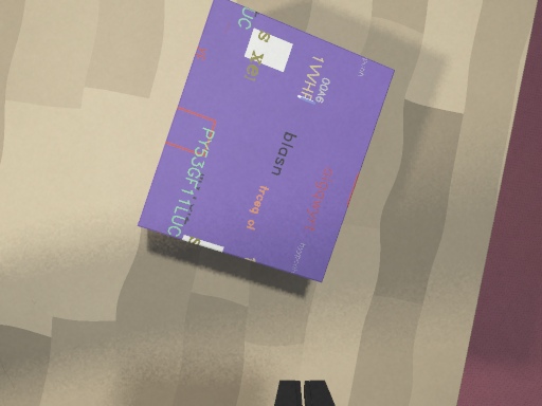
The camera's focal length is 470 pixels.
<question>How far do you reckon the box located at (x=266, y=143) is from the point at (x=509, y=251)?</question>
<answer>49.1 in</answer>
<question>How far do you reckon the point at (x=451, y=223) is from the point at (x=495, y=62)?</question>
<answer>5.2 in</answer>
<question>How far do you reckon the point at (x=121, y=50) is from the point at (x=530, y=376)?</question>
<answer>57.7 in</answer>
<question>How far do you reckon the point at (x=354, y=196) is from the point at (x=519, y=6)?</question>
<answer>7.9 in</answer>
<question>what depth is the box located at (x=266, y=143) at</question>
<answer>10.6 in</answer>
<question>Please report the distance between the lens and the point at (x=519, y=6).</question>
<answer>14.7 in</answer>
